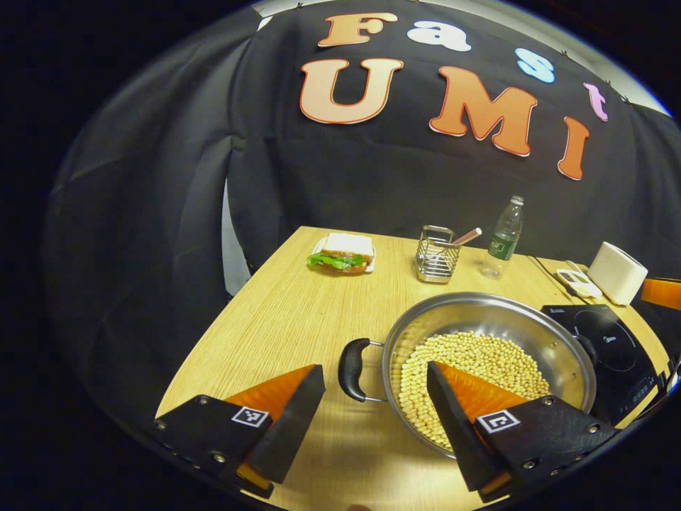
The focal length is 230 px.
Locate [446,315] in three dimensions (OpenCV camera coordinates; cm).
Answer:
(13.6, 9.0, 26.3)

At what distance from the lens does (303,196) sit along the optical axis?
0.73m

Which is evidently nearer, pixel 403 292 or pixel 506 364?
pixel 506 364

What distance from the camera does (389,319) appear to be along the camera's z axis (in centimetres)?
33.0

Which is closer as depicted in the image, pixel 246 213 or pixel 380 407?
pixel 380 407

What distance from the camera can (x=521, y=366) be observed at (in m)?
0.20

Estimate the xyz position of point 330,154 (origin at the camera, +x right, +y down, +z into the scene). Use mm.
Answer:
(-40, -355, 643)

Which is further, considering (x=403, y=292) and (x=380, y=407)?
(x=403, y=292)

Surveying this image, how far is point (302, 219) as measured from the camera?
2.541 feet

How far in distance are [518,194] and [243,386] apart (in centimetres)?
88.6

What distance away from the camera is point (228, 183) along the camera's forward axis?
0.65m

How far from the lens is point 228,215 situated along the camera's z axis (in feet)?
2.35

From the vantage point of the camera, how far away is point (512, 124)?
1.470ft

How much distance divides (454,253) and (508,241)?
153mm

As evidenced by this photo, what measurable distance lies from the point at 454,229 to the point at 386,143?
1.271 ft

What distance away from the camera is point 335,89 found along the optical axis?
51.9 cm

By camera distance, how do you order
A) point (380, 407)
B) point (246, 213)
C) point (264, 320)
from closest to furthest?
point (380, 407) < point (264, 320) < point (246, 213)

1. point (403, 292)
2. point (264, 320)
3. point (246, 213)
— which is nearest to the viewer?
point (264, 320)

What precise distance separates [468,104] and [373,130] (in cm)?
32.0

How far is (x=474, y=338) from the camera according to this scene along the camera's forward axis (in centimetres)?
25.4

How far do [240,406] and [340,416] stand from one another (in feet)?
0.51

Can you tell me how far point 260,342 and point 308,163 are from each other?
1.999 ft

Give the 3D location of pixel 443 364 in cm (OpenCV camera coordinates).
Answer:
(6.6, 8.3, 12.4)
